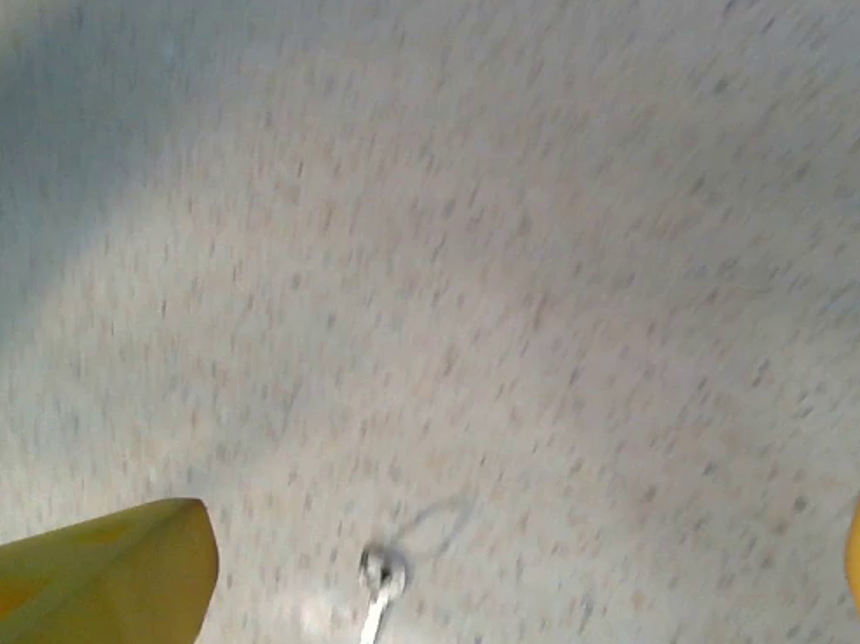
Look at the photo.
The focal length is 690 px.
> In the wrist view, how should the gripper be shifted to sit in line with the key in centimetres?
Jog 5.2 centimetres left and 13.3 centimetres down.
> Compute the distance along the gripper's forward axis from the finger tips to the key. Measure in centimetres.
Still 10.8 centimetres.
